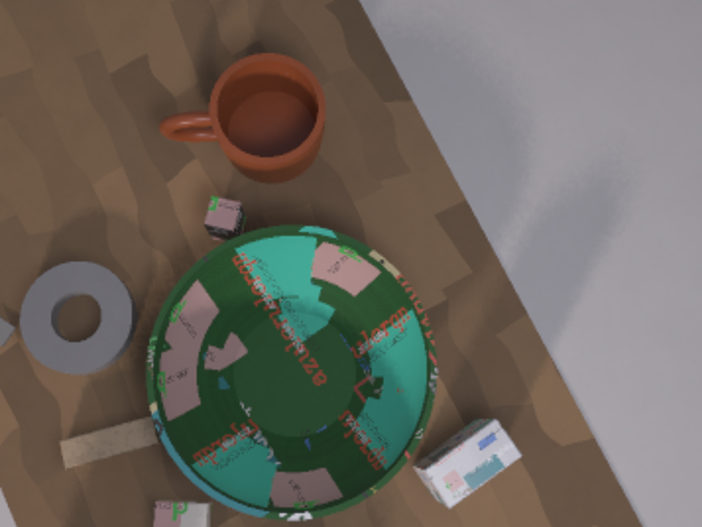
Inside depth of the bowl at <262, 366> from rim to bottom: 6.7 centimeters
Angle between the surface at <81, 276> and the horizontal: 0 degrees
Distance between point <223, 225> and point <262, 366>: 9.8 centimeters
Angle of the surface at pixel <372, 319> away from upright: 37 degrees
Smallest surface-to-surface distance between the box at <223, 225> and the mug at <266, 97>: 2.3 centimeters
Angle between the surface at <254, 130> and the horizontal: 0 degrees
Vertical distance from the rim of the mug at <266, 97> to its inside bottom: 5.7 centimeters
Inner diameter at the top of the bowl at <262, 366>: 16.0 centimeters
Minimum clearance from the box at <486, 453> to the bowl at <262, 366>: 0.9 centimeters
